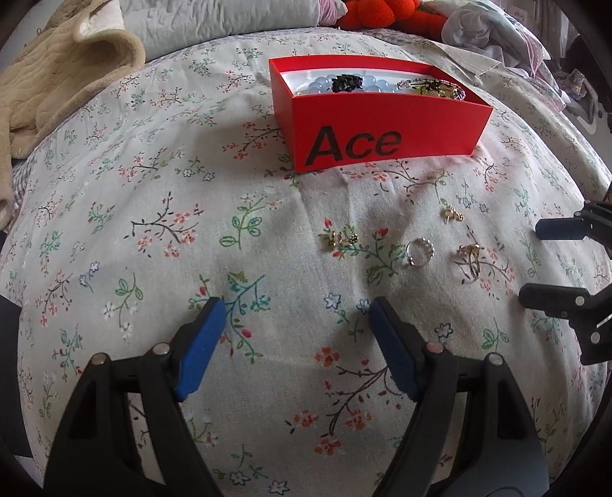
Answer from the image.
Point x=353, y=288 is at a depth of 118 millimeters.
The distance from point x=269, y=273 to point x=303, y=403 is 68 millimeters.
Between point x=401, y=78 and point x=303, y=403, the more distant from the lens is point x=401, y=78.
The picture puts point x=269, y=273 at a depth of 123 millimeters.
The distance from the camera to point x=246, y=74 is 295 millimeters.
